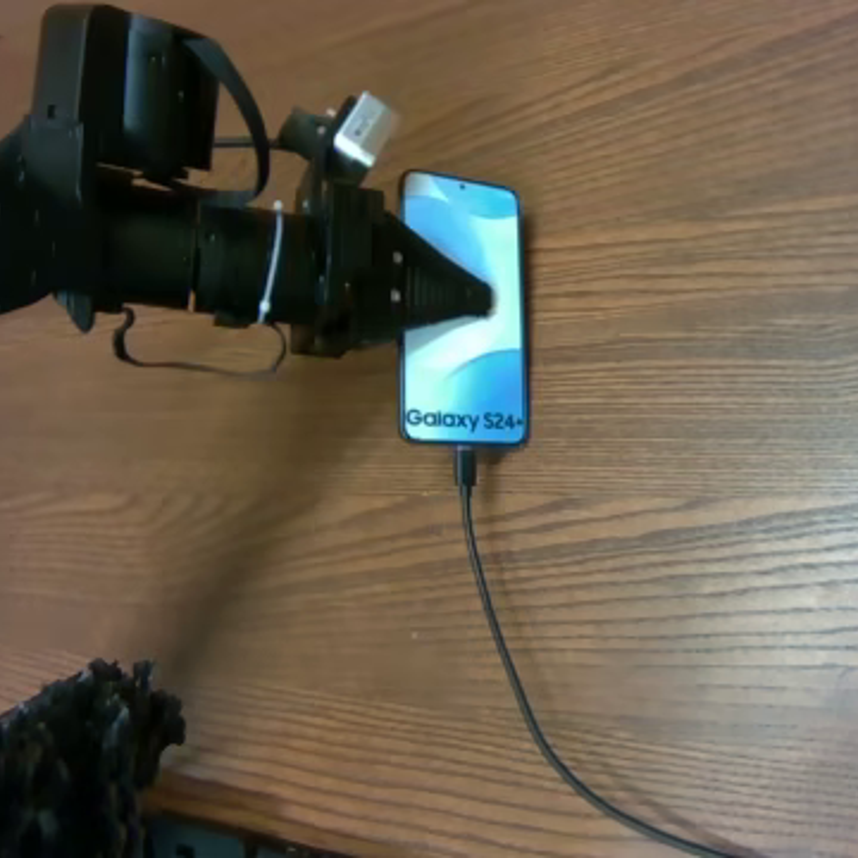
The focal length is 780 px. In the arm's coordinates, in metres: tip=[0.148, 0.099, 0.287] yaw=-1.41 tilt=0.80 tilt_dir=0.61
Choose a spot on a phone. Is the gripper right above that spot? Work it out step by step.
Phone: pixel (465, 353)
Going straight down, the gripper lands at: (798, 661)
Error right in the picture ≈ -0.165 m
Error up in the picture ≈ 0.165 m
Picture right, in the arm's axes = (cos(yaw), sin(yaw)) = (cos(-1.41), sin(-1.41)) = (0.160, -0.987)
Picture up, in the arm's axes = (-sin(yaw), cos(yaw)) = (0.987, 0.160)
Move = error right * picture right + error up * picture up = -0.165 * (0.160, -0.987) + 0.165 * (0.987, 0.160) = (0.136, 0.189) m
Goal = tip + move = (0.148, 0.099) + (0.136, 0.189) = (0.284, 0.288) m
Length of the move = sqrt(0.136^2 + 0.189^2) = 0.233 m
Lined up (within 0.02 m)? 0.233 >= 0.02, so no
